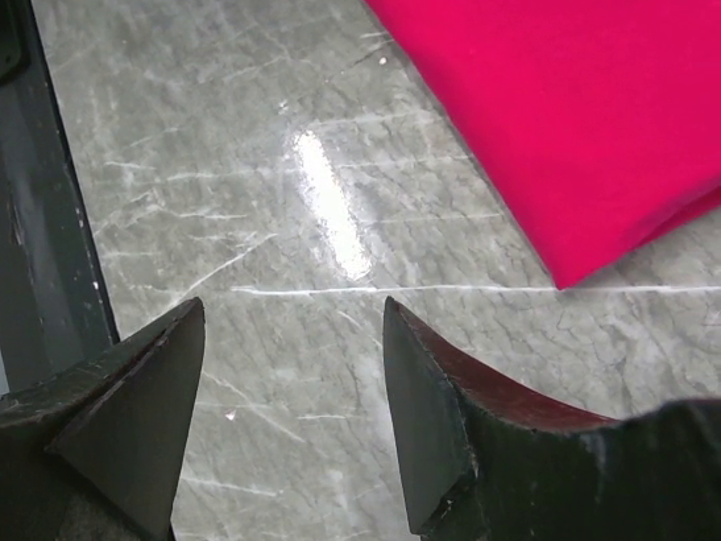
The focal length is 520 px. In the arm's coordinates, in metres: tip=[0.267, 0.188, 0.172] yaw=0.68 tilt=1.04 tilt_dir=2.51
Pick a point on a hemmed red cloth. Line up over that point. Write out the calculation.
Hemmed red cloth: at (567, 50)
Going straight down, the gripper lands at: (416, 311)
Offset right in the image ~ 0.085 m
Offset up in the image ~ 0.135 m
Image right, in the arm's axes = (cos(yaw), sin(yaw)) = (cos(0.68), sin(0.68)) = (0.778, 0.629)
Image up, in the arm's axes = (-sin(yaw), cos(yaw)) = (-0.629, 0.778)
Move = offset right * image right + offset up * image up = 0.085 * (0.778, 0.629) + 0.135 * (-0.629, 0.778) = (-0.019, 0.158) m
New position = tip + move = (0.267, 0.188) + (-0.019, 0.158) = (0.248, 0.346) m
Distance to move = sqrt((-0.019)**2 + 0.158**2) = 0.159 m
Already lined up (within 0.02 m)? 0.159 >= 0.02, so no
